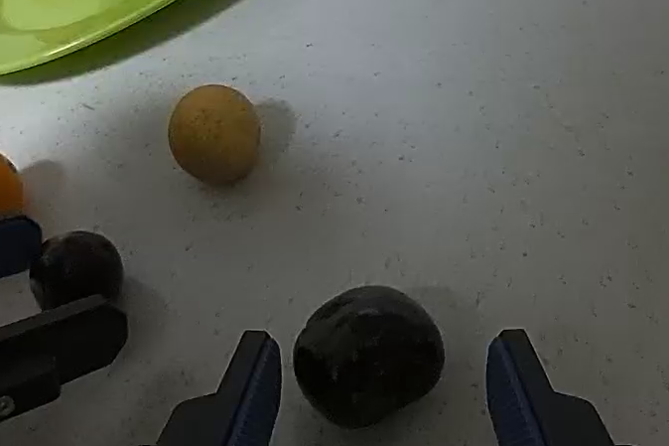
> I'm curious how wide the larger dark round fruit at column 365, row 357 is. No need to be exact.
0.03 m.
> Depth check: which is nearer the camera, the green plate at column 7, row 16 or the larger dark round fruit at column 365, row 357?
The larger dark round fruit.
